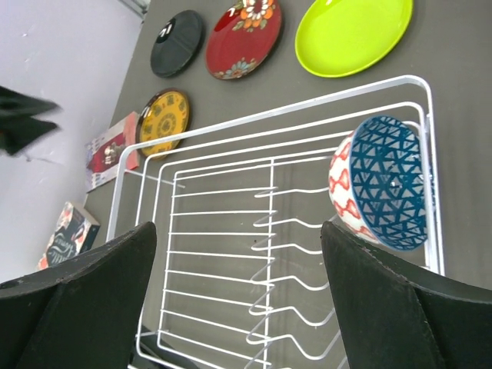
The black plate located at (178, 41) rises 0.7 in from the table.
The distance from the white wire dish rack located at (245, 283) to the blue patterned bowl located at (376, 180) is 8.6 in.
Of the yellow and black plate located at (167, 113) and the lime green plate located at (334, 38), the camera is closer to the lime green plate.
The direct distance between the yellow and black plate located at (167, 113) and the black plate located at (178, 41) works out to 6.1 in.
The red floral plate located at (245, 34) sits 20.4 in from the camera.
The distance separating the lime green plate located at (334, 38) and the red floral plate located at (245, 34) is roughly 6.7 in.
